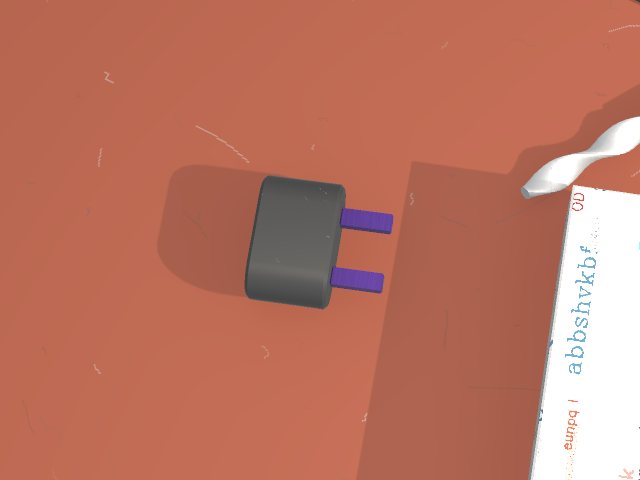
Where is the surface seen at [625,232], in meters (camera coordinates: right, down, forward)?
(0.102, -0.002, 0.538)

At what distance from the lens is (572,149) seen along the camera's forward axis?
1.925ft

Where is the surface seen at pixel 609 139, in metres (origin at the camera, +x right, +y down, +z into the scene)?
(0.104, -0.036, 0.579)

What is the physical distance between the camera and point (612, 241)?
53.7cm

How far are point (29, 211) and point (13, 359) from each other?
56 mm

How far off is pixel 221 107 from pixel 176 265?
0.063m

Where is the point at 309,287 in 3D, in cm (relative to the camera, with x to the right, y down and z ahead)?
(-0.4, 1.6, 55.7)

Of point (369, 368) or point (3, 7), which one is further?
point (3, 7)

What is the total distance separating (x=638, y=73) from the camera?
1.948 feet

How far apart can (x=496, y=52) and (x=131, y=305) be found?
16.4 centimetres

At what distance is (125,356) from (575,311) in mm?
161

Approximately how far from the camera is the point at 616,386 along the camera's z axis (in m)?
0.523

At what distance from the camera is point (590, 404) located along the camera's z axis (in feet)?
1.711

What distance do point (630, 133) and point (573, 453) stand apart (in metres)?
0.127

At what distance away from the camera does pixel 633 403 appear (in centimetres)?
52.0

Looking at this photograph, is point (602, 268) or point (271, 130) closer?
point (602, 268)

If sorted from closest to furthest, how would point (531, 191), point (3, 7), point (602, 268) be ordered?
point (602, 268), point (531, 191), point (3, 7)

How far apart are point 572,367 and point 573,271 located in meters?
0.033

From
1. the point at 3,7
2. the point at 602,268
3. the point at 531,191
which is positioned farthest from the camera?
the point at 3,7

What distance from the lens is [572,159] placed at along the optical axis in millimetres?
575

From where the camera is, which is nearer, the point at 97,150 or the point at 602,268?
the point at 602,268

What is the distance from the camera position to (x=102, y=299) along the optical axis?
583 millimetres

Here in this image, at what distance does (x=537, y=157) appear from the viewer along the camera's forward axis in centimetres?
58.7
